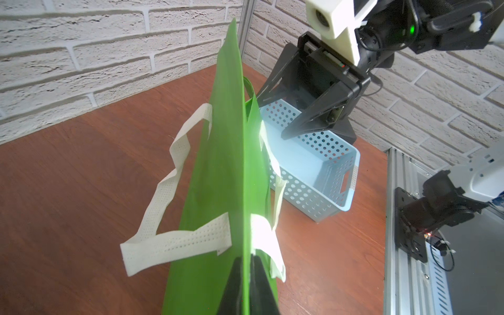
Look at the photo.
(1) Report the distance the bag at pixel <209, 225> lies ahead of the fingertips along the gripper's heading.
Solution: Around 2.2 cm
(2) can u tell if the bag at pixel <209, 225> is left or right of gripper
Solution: Left
